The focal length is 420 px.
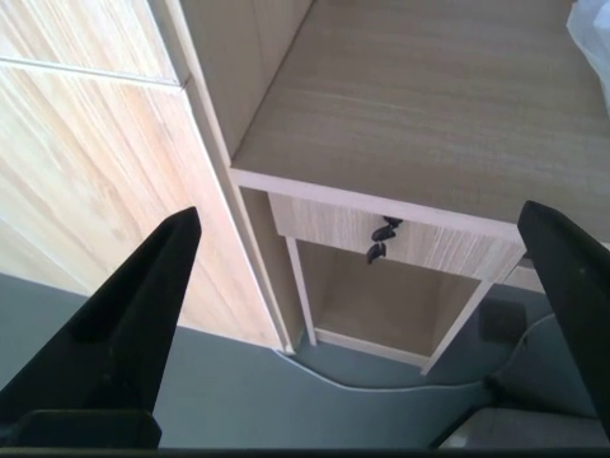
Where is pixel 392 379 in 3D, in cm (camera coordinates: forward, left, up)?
(102.2, -21.8, -37.8)

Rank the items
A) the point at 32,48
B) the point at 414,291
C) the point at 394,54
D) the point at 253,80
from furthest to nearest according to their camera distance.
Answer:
the point at 414,291 → the point at 394,54 → the point at 253,80 → the point at 32,48

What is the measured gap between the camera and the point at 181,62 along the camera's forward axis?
33.7 cm

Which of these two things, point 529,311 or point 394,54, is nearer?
point 394,54

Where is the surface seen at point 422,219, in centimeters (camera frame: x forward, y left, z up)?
(41.7, -11.9, 0.9)

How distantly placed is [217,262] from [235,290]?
0.338ft

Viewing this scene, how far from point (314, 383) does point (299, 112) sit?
0.760m

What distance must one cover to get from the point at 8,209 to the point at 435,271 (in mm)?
893

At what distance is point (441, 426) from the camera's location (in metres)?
0.954

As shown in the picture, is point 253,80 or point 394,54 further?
point 394,54

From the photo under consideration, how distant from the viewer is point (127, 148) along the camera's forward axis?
438 millimetres

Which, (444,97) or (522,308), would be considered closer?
(444,97)

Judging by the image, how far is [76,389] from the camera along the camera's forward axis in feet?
0.249

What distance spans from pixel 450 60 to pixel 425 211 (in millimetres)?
236

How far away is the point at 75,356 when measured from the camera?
8.1cm

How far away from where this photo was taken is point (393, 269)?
1.042 meters

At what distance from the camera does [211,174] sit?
44.0cm

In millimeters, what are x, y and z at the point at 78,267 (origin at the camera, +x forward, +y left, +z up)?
(866, 467, -81)

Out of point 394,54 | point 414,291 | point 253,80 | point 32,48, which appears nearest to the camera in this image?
point 32,48

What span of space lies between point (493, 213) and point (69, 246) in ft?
2.319

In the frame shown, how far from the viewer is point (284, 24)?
0.516 m

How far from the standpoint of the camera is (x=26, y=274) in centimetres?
110.7

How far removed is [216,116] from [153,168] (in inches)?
4.38
